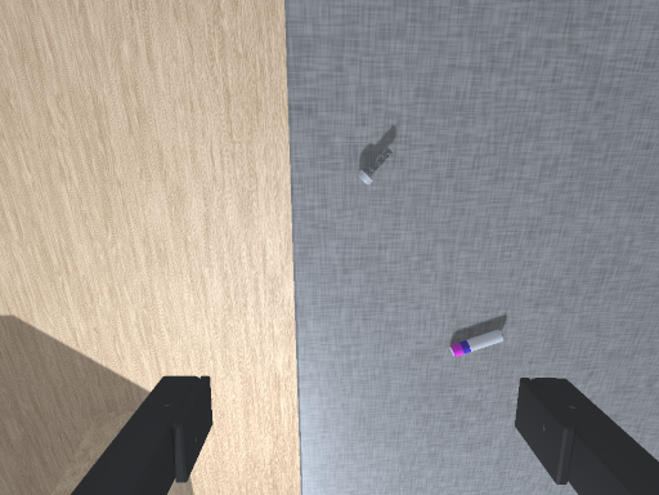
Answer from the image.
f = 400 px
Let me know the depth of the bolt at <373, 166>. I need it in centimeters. Seen from the camera, the bolt at <373, 166> lies at a depth of 27.1 centimeters.
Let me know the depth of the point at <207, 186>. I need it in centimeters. Seen from the camera, the point at <207, 186> lies at a depth of 107.8 centimeters.
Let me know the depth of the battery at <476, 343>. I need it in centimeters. Seen from the camera, the battery at <476, 343> lies at a depth of 33.7 centimeters.
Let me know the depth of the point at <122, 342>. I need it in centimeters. Seen from the camera, the point at <122, 342> lies at a depth of 124.4 centimeters.
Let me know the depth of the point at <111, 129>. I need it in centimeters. Seen from the camera, the point at <111, 129> lies at a depth of 99.9 centimeters.
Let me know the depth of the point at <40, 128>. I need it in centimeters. Seen from the camera, the point at <40, 128> lies at a depth of 98.3 centimeters.
